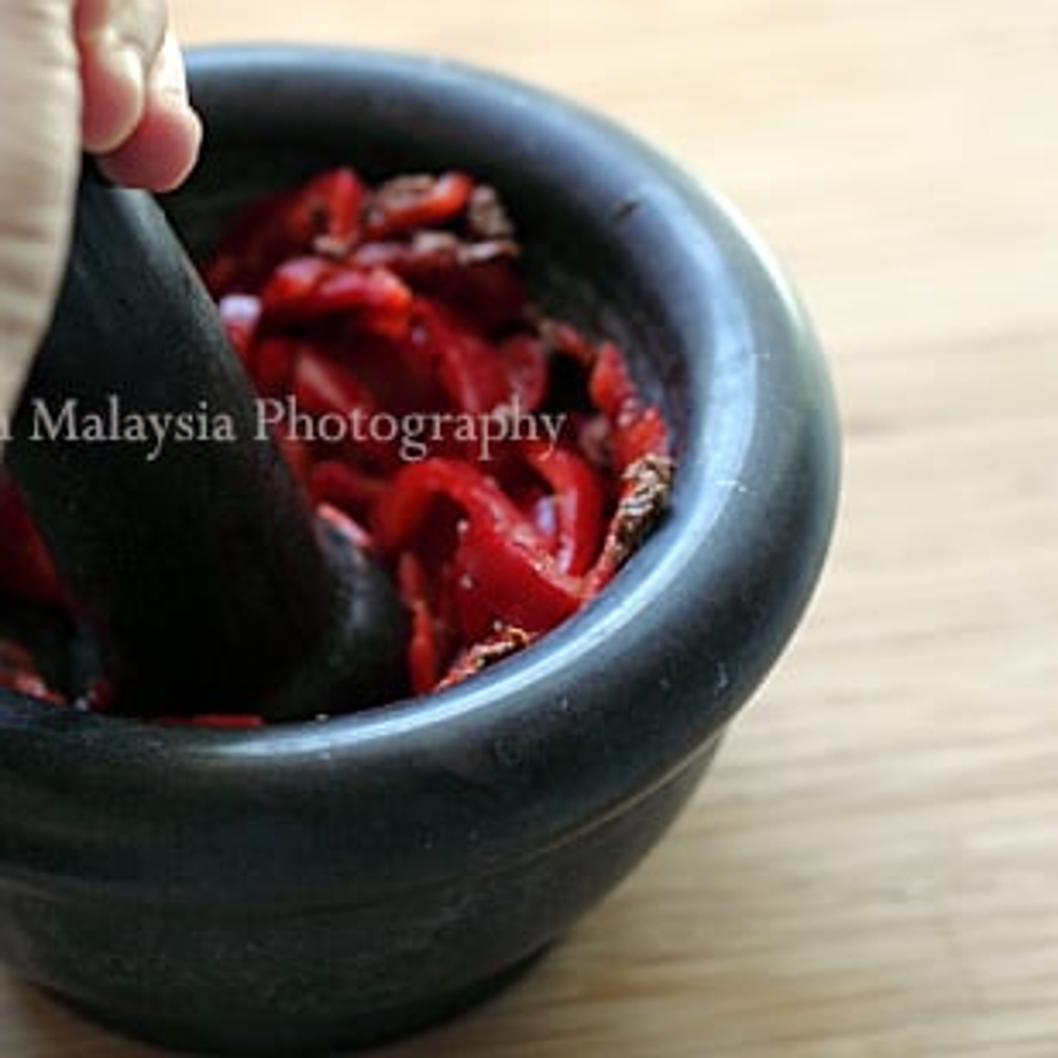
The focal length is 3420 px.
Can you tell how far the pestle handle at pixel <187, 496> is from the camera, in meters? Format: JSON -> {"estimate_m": 0.498}
